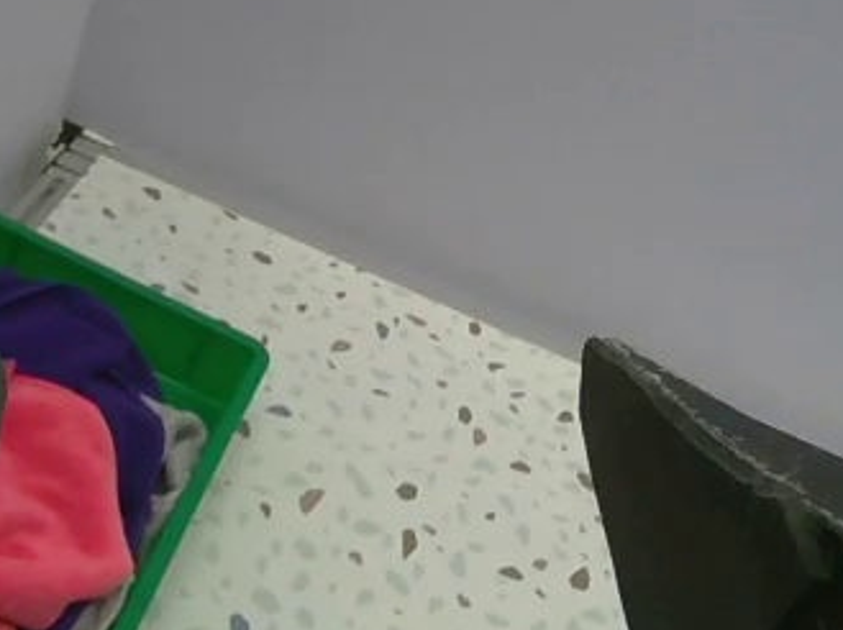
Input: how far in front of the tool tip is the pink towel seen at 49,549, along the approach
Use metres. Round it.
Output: Roughly 0.11 metres.
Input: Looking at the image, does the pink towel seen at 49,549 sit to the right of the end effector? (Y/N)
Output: N
